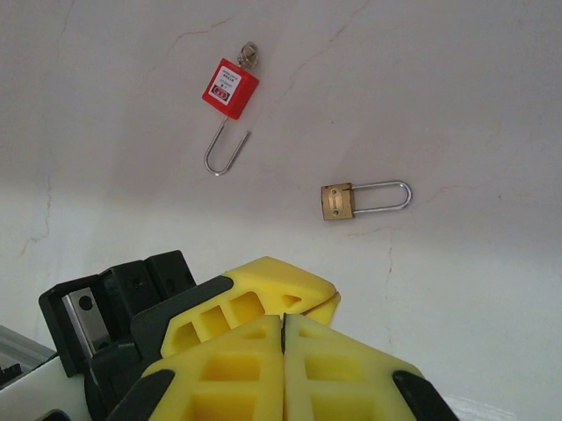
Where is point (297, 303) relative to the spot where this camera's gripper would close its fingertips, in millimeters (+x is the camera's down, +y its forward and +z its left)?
(-2, 26, -5)

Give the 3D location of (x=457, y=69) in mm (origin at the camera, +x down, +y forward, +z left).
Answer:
(-109, 264, -138)

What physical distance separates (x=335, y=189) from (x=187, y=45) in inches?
9.41

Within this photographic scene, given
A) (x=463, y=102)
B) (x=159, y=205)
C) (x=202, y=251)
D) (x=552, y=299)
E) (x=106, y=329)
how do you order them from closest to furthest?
(x=106, y=329) < (x=552, y=299) < (x=463, y=102) < (x=202, y=251) < (x=159, y=205)

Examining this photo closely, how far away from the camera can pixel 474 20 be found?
0.26 m

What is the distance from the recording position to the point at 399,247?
0.28 m

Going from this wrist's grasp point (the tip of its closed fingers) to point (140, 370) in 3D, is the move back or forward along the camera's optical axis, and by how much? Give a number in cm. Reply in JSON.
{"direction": "forward", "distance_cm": 2.9}

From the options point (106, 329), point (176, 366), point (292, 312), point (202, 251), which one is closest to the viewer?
point (176, 366)

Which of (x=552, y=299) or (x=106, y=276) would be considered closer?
(x=106, y=276)

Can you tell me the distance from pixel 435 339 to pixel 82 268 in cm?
41.4

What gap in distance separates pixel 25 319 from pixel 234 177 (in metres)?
0.40

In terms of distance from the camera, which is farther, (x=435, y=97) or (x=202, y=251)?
(x=202, y=251)

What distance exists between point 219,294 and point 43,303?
0.08 metres

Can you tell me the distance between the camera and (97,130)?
0.44 metres

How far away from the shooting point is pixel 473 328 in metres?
0.25

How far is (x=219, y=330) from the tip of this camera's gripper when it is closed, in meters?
0.04

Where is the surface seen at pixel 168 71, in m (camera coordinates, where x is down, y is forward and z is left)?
(-0.158, 0.390, 0.126)

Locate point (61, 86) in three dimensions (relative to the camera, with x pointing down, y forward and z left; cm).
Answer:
(-17.2, 47.2, 30.0)

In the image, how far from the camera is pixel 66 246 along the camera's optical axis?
457mm

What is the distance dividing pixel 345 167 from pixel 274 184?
0.07m

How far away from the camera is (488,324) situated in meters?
0.25

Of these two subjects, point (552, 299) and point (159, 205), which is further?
point (159, 205)

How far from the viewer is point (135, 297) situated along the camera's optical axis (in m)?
0.15

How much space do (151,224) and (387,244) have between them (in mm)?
260

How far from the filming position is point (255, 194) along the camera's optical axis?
0.34 meters

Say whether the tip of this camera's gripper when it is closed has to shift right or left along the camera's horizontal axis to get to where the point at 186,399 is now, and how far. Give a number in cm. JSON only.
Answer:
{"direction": "left", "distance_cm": 1.7}

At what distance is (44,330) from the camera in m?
0.47
